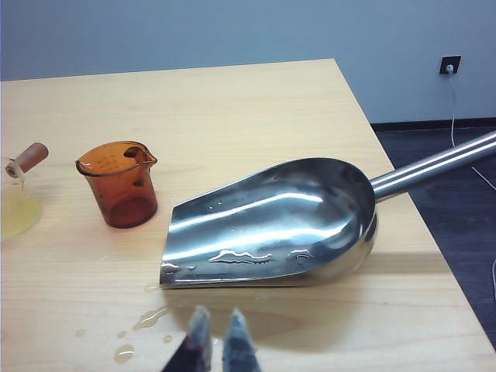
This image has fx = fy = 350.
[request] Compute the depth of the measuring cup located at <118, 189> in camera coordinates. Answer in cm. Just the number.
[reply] 30
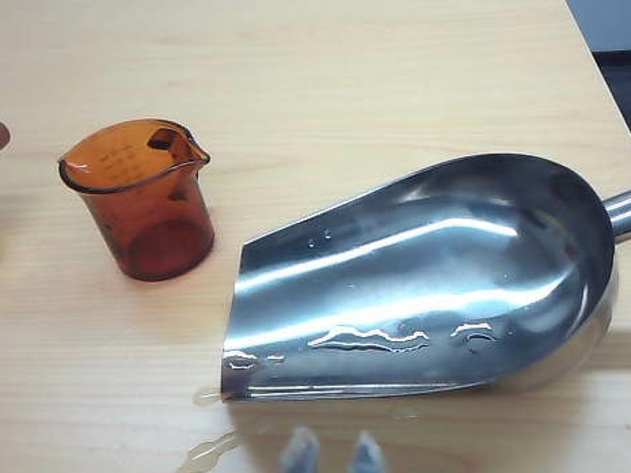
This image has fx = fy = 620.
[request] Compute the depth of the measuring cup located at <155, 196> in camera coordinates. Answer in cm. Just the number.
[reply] 28
